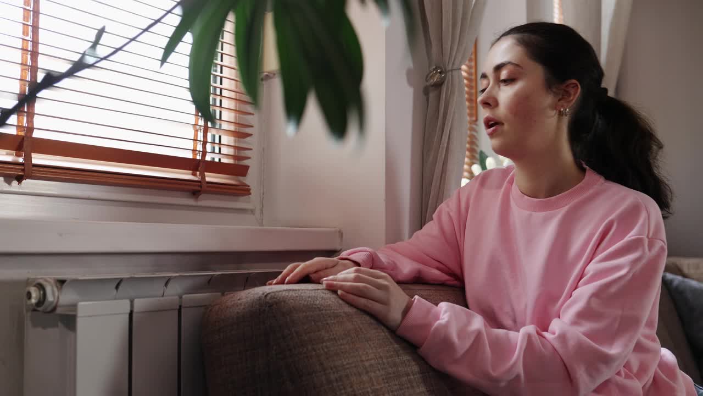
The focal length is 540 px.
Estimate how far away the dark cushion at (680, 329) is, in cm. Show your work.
Edges: (697, 280), (697, 383)
Actual size ≈ 29.6 cm
Apparent size = 383 - 280 = 103 px
Distance = focal length · actual size / apparent size = 540 · 29.6 / 103 = 155.2 cm
